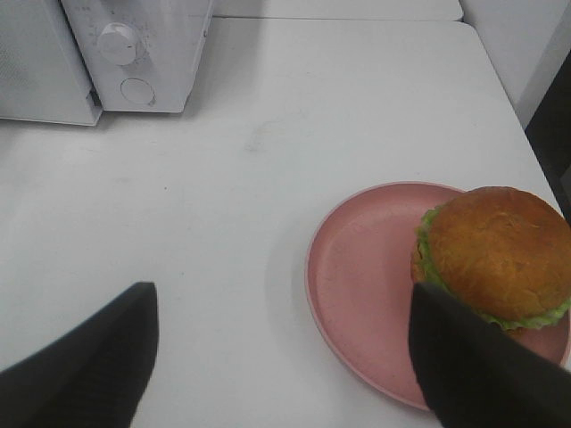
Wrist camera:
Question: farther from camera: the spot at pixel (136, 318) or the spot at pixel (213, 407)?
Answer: The spot at pixel (213, 407)

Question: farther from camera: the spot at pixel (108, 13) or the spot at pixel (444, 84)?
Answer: The spot at pixel (444, 84)

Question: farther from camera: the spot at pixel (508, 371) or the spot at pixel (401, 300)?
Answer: The spot at pixel (401, 300)

